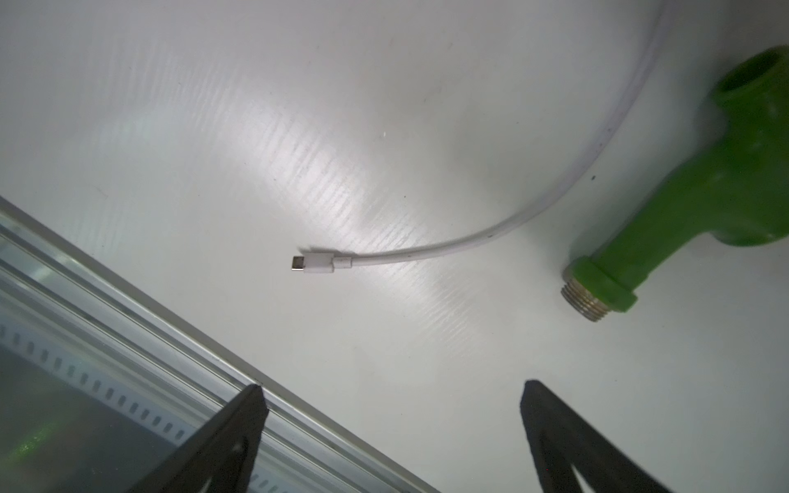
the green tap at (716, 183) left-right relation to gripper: Right
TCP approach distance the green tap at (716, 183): 4cm
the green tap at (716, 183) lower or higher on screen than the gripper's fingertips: Higher
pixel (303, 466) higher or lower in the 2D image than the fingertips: Lower
